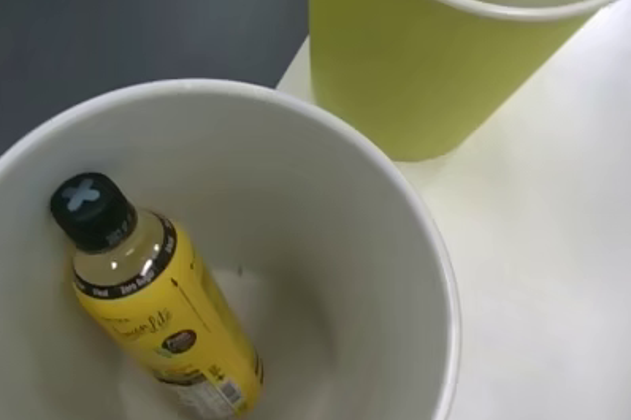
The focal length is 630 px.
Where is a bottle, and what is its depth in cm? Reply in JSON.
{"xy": [149, 287], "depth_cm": 29.0}
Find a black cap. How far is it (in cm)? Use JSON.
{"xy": [94, 213], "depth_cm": 26.6}
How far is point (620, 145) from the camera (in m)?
0.568
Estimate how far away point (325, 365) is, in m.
0.461
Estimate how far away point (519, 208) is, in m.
0.536
